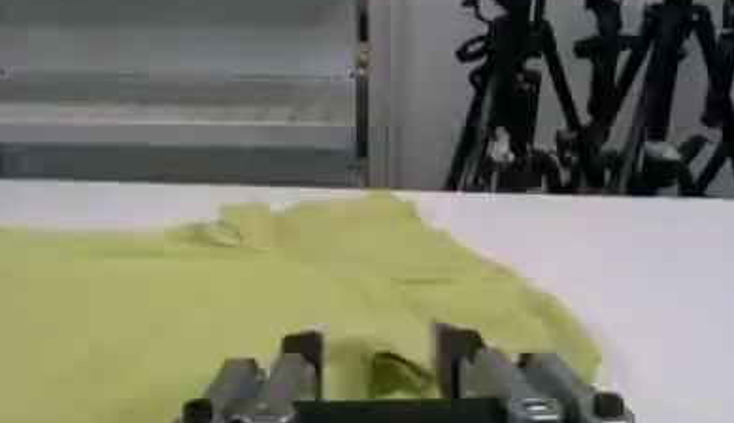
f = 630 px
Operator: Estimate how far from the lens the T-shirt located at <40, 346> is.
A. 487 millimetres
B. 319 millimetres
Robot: B.
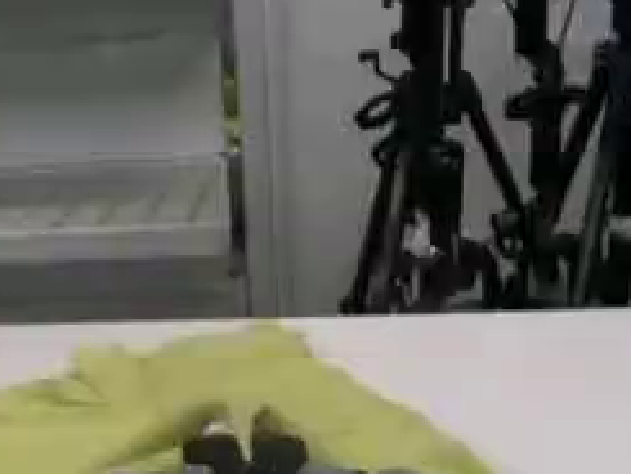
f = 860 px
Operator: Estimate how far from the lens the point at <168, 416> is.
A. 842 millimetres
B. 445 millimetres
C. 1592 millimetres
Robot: B.
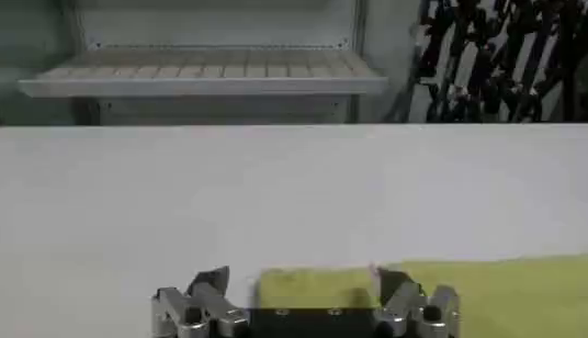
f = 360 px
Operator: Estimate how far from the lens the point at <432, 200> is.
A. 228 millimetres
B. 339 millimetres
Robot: B.
